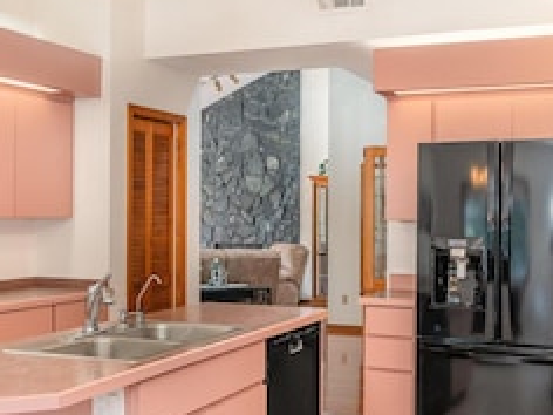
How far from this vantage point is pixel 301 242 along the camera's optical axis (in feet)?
39.6

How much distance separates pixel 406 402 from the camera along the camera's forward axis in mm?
4261

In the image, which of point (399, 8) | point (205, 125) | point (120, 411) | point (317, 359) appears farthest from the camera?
point (205, 125)

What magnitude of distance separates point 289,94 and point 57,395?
10.6 metres

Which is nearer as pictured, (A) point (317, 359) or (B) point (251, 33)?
(A) point (317, 359)

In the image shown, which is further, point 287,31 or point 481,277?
point 287,31

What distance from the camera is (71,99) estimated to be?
15.9ft

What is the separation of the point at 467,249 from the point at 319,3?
1805 millimetres

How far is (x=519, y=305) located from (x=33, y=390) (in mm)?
2716

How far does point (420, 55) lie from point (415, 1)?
13.0 inches

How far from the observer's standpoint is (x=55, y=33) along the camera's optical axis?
4.82 m

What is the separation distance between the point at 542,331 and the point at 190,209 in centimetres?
278

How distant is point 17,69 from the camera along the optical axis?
4209 mm

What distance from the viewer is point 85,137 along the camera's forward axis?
486 cm

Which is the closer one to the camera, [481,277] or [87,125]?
[481,277]

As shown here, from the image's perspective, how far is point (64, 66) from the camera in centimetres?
450

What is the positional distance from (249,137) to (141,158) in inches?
287

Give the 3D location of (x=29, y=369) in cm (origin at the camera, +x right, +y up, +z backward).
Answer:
(-75, -49, -227)

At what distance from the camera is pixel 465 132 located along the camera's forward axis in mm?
4503

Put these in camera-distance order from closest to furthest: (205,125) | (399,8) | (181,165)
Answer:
1. (399,8)
2. (181,165)
3. (205,125)

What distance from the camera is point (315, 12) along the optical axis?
15.3 feet

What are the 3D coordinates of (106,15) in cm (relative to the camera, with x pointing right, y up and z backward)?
(-108, 123, -479)

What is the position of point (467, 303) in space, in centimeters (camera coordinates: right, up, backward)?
(104, -52, -399)
